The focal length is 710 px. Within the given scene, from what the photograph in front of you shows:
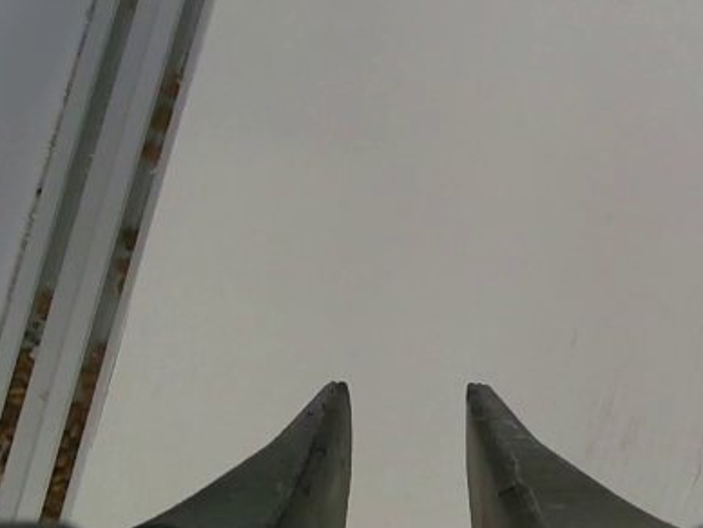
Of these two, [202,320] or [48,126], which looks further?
[48,126]

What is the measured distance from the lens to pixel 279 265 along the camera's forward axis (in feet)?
0.965

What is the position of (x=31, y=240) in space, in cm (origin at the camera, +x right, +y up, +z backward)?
(-14.9, 1.0, -34.4)

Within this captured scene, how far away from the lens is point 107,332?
0.311 m

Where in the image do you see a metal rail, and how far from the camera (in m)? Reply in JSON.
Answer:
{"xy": [104, 242], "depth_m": 0.323}

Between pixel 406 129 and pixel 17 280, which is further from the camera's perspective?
pixel 17 280

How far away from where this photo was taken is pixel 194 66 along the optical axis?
0.993 ft

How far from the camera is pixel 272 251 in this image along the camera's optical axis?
0.295 m

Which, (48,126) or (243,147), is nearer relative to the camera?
(243,147)

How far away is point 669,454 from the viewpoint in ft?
0.927

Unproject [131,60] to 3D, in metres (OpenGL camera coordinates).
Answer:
(-0.101, 0.093, -0.344)

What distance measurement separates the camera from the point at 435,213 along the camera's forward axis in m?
0.294

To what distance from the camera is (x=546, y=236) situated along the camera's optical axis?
292 millimetres

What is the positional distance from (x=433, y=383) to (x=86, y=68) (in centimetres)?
22.0

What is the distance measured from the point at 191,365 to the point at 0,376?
109 mm

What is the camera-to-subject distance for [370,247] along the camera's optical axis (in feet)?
0.964

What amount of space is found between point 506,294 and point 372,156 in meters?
0.080

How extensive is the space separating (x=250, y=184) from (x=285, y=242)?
0.091 feet
